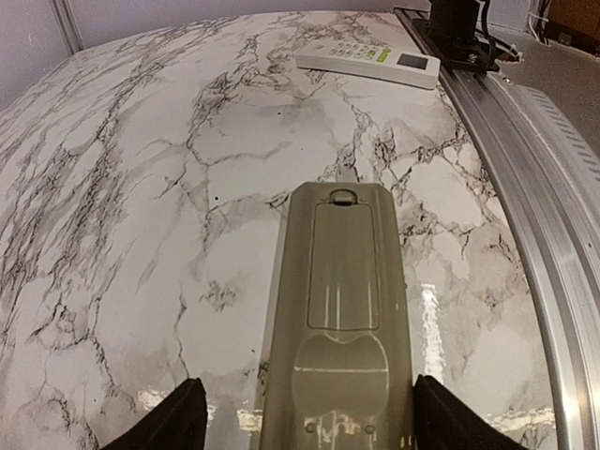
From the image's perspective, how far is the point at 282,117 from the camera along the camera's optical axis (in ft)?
0.731

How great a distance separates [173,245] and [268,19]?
0.456 m

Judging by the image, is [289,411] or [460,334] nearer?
[289,411]

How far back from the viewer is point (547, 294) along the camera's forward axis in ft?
0.399

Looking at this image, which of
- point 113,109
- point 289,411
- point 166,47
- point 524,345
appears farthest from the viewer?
point 166,47

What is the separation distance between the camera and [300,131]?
0.687 feet

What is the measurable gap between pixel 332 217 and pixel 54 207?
0.199 metres

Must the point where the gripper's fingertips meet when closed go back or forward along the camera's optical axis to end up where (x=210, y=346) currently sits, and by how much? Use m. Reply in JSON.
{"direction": "forward", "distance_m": 0.026}

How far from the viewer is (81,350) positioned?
0.381ft

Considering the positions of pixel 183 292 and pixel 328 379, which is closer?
pixel 328 379

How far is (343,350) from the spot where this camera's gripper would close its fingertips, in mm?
19

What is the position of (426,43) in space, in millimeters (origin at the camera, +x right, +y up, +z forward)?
(151, 236, 332)

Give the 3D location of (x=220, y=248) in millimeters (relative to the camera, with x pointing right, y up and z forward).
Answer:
(-41, -8, 150)

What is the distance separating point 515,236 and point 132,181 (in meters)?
0.234

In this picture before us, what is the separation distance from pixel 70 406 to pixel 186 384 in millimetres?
75

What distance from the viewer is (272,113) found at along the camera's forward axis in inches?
8.94

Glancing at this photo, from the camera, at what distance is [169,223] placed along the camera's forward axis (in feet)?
0.533

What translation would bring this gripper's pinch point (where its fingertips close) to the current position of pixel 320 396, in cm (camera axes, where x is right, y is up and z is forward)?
(0.3, 0.4, -0.7)

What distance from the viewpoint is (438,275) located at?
0.134m

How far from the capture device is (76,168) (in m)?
0.208

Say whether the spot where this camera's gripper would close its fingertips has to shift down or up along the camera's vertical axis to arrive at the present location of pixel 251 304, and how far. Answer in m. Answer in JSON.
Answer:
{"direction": "up", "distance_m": 0.022}

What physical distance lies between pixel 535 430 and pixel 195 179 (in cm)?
21.7

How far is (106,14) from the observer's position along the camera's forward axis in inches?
19.45

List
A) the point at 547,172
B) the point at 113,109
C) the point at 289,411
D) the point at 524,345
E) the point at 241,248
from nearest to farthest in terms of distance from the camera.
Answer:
the point at 289,411
the point at 524,345
the point at 241,248
the point at 547,172
the point at 113,109

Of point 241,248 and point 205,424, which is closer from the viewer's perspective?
point 205,424

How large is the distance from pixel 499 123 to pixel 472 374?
7.99 inches

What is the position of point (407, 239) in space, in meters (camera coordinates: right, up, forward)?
(0.049, -0.004, 0.148)
